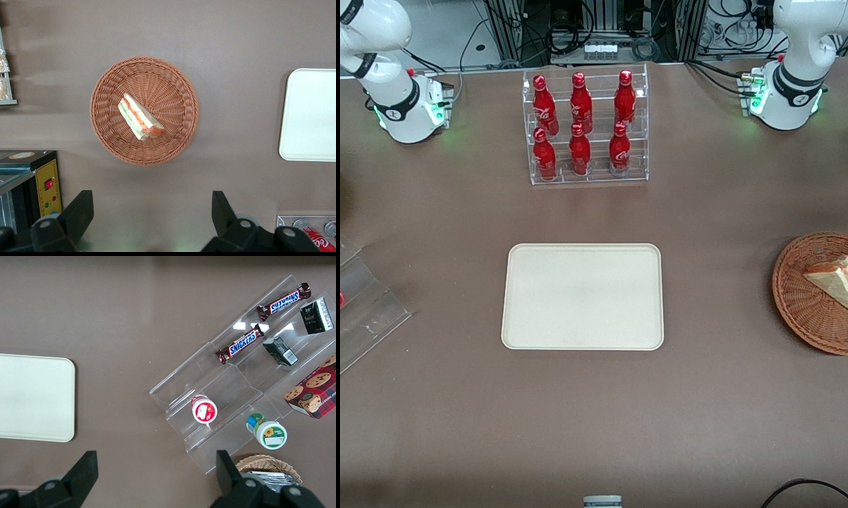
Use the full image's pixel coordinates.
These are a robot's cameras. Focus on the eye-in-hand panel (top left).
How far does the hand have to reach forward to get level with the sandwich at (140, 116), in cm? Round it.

Approximately 35cm

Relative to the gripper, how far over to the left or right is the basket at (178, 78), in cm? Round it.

Right by 4cm

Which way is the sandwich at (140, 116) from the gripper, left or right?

Left

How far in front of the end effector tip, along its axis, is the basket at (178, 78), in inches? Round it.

Approximately 16in

